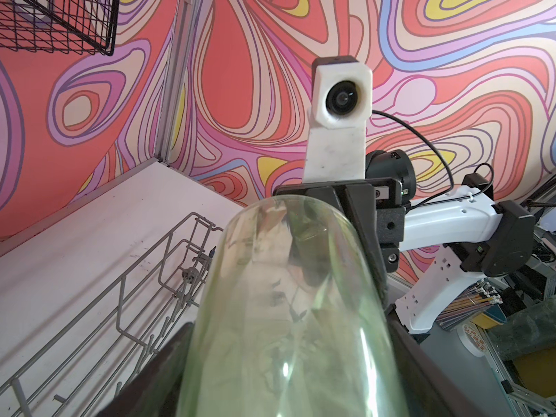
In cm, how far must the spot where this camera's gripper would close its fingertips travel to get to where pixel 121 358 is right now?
40.5

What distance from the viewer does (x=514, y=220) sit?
27.5 centimetres

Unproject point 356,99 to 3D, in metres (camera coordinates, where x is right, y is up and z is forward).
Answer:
(0.050, 0.064, 0.143)

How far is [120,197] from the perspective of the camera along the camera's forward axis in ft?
1.917

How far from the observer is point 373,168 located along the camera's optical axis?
24.5cm

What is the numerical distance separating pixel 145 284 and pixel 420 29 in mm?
760

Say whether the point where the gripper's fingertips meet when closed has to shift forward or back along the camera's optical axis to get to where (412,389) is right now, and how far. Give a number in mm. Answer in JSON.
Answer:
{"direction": "back", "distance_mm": 32}

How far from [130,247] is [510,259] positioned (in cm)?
66.0

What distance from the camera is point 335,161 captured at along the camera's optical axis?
0.565 ft

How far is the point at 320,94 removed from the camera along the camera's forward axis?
13.9cm

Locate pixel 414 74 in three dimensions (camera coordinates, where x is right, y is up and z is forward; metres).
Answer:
(0.324, 0.298, 0.534)

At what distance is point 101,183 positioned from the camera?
605 mm

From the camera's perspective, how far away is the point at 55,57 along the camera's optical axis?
38.7 cm

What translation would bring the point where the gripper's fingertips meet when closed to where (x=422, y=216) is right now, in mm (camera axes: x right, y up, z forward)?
(186, 39, 202)

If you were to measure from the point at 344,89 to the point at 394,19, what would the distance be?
52.3 centimetres

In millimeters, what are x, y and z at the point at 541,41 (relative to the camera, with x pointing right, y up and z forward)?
(555, 329, 458)

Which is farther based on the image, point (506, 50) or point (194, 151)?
point (194, 151)

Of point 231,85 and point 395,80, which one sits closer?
point 395,80

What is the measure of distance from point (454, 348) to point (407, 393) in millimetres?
894

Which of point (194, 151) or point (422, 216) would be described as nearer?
point (422, 216)

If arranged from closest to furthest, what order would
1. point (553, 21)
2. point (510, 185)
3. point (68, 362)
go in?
point (68, 362) < point (553, 21) < point (510, 185)

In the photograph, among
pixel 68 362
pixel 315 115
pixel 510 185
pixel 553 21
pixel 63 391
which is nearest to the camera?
pixel 315 115

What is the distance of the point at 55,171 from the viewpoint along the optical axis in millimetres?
474

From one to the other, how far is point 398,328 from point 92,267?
535 millimetres

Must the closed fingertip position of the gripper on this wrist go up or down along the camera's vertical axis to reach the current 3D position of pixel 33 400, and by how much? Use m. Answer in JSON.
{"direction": "down", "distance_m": 0.176}

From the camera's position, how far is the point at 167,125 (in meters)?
0.729

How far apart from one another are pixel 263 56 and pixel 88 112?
1.327 feet
